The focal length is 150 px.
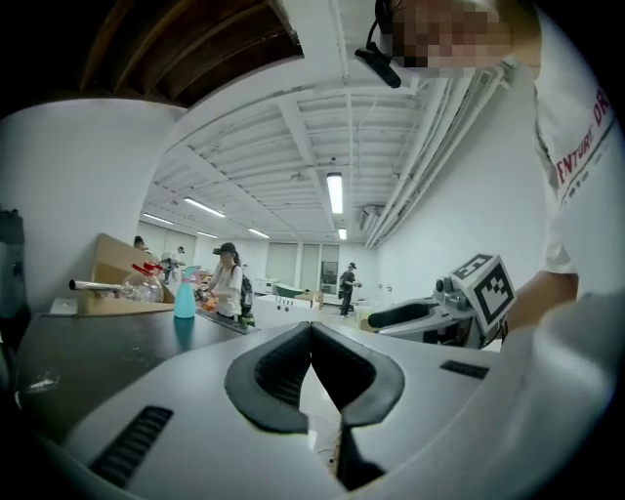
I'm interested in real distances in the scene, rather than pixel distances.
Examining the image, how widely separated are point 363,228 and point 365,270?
137.0cm

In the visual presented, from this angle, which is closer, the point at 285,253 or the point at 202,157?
the point at 202,157

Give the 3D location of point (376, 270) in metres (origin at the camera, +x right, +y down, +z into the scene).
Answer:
(2.054, 0.635, 4.327)

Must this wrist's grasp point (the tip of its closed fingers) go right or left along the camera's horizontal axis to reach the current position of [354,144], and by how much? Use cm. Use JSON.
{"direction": "right", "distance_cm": 52.7}

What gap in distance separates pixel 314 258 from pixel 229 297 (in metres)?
3.512

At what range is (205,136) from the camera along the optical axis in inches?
55.30

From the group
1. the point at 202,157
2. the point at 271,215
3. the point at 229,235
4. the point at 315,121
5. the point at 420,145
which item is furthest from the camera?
the point at 229,235

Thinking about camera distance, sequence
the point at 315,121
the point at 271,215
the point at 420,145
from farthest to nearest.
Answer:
1. the point at 271,215
2. the point at 315,121
3. the point at 420,145

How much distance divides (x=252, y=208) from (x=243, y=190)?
73.3 cm

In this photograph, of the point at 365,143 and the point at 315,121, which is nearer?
the point at 315,121

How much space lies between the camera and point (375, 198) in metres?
2.798

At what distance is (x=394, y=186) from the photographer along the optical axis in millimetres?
2258

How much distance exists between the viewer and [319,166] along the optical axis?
1747 mm

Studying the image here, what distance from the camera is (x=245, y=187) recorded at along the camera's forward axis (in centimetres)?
278.0

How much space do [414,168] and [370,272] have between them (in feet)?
11.267

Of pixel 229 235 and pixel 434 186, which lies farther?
pixel 229 235

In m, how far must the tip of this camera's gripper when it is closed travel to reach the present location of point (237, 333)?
0.446

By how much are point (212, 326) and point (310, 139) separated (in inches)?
78.67

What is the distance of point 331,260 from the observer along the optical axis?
4.695 meters

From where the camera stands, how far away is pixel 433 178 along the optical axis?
4.371ft

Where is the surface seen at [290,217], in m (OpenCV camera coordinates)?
(-0.572, -0.972, 4.219)

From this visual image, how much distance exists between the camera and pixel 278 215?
4194 mm

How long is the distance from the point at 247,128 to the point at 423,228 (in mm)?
2734

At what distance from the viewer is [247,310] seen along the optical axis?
5.545 ft

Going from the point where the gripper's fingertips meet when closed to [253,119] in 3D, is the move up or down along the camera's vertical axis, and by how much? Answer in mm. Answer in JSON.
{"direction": "up", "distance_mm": 1518}

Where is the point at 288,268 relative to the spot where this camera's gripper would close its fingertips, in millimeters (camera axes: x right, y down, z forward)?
(-723, 529, 4724)

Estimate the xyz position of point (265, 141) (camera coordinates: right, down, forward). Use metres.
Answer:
(-0.566, -1.382, 1.569)
